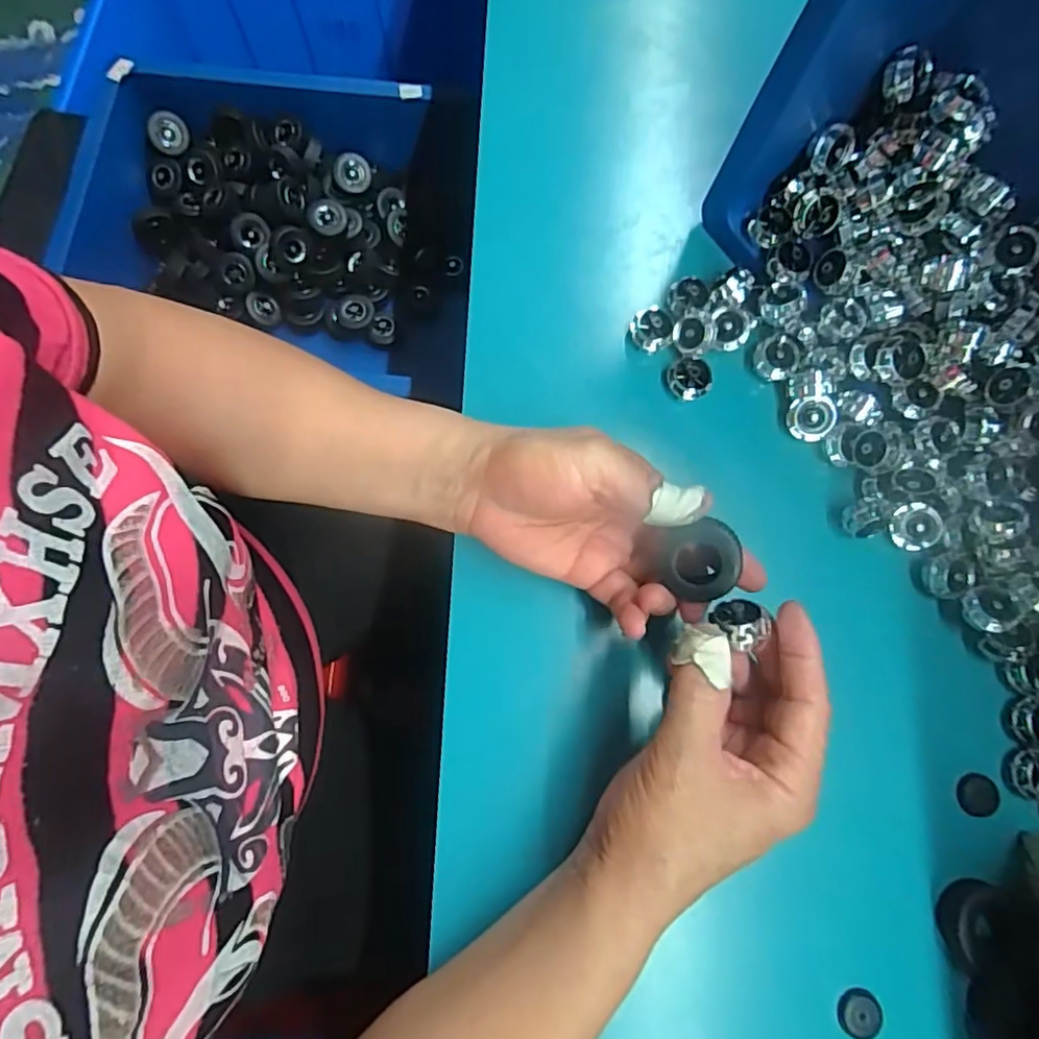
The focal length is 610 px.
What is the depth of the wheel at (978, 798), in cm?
32.1
